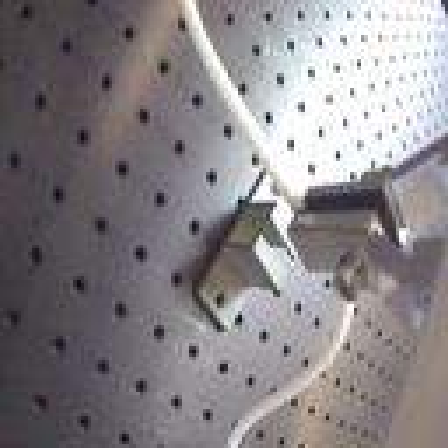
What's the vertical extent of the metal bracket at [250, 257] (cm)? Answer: 2.9 centimetres.
